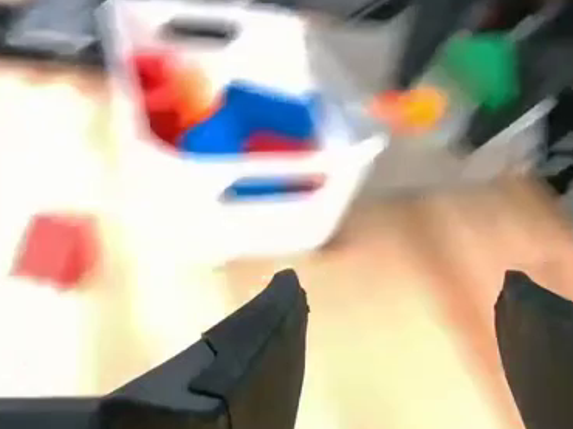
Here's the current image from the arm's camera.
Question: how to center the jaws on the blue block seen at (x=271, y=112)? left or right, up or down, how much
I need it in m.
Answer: Left by 0.067 meters / up by 0.002 meters

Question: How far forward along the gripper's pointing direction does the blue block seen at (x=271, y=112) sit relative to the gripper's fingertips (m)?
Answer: 0.252 meters

